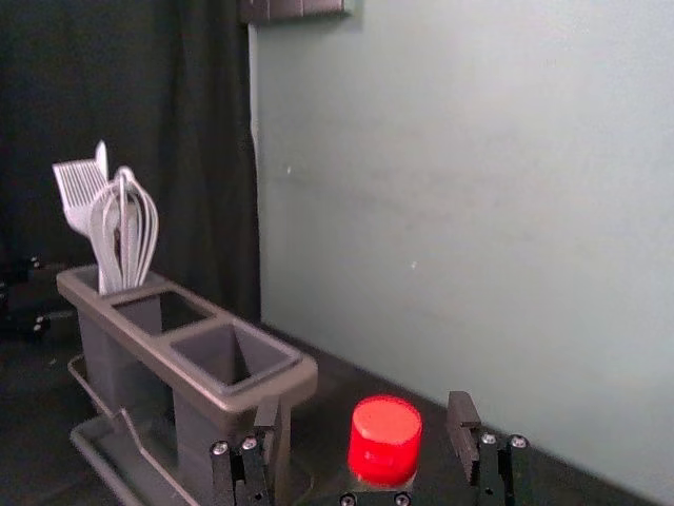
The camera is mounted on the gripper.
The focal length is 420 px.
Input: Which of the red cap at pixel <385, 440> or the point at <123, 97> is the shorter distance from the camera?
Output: the red cap at pixel <385, 440>
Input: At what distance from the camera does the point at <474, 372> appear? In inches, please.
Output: 30.0in
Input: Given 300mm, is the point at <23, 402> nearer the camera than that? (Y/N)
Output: N
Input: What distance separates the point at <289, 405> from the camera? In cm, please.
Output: 20.8cm
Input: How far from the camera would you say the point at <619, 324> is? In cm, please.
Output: 60.2cm
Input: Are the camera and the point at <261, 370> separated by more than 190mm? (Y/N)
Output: Y
